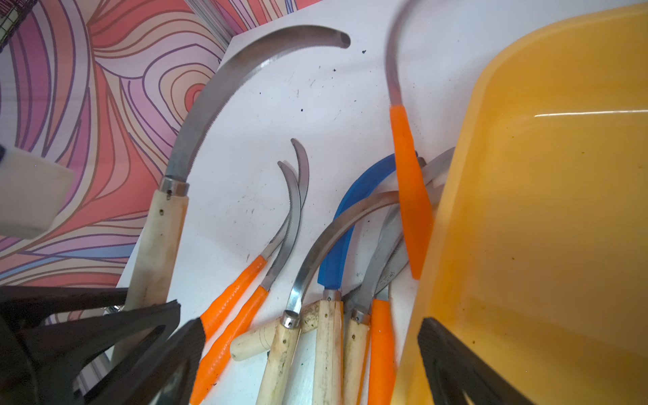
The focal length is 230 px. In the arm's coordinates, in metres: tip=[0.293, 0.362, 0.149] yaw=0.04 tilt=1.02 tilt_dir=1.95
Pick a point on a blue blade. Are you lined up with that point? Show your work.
Blue blade: at (331, 269)
Going straight down, the gripper lands at: (388, 328)
Error right in the picture ≈ -0.042 m
Error up in the picture ≈ 0.048 m
Picture right, in the arm's axes = (cos(yaw), sin(yaw)) = (cos(0.04), sin(0.04)) = (0.999, 0.040)
Picture up, in the arm's axes = (-sin(yaw), cos(yaw)) = (-0.040, 0.999)
Move = error right × picture right + error up × picture up = -0.042 × (0.999, 0.040) + 0.048 × (-0.040, 0.999) = (-0.044, 0.046) m
Goal = tip + move = (0.293, 0.362) + (-0.044, 0.046) = (0.249, 0.408) m
Distance to move = √((-0.044)² + 0.046²) = 0.064 m
Lined up (within 0.02 m)? 0.064 ≥ 0.02, so no
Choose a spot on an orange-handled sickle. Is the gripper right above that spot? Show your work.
Orange-handled sickle: at (214, 360)
Going straight down, the gripper lands at: (388, 328)
Error right in the picture ≈ -0.205 m
Error up in the picture ≈ -0.034 m
Picture right, in the arm's axes = (cos(yaw), sin(yaw)) = (cos(0.04), sin(0.04)) = (0.999, 0.040)
Picture up, in the arm's axes = (-sin(yaw), cos(yaw)) = (-0.040, 0.999)
Move = error right × picture right + error up × picture up = -0.205 × (0.999, 0.040) + (-0.034) × (-0.040, 0.999) = (-0.203, -0.042) m
Goal = tip + move = (0.293, 0.362) + (-0.203, -0.042) = (0.090, 0.320) m
Distance to move = √((-0.203)² + (-0.042)²) = 0.207 m
Lined up (within 0.02 m)? 0.207 ≥ 0.02, so no
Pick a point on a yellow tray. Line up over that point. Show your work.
Yellow tray: at (534, 281)
Going straight down, the gripper lands at: (388, 328)
Error right in the picture ≈ 0.108 m
Error up in the picture ≈ 0.029 m
Picture right, in the arm's axes = (cos(yaw), sin(yaw)) = (cos(0.04), sin(0.04)) = (0.999, 0.040)
Picture up, in the arm's axes = (-sin(yaw), cos(yaw)) = (-0.040, 0.999)
Move = error right × picture right + error up × picture up = 0.108 × (0.999, 0.040) + 0.029 × (-0.040, 0.999) = (0.107, 0.033) m
Goal = tip + move = (0.293, 0.362) + (0.107, 0.033) = (0.400, 0.395) m
Distance to move = √(0.107² + 0.033²) = 0.112 m
Lined up to begin with (within 0.02 m)? 0.112 ≥ 0.02, so no
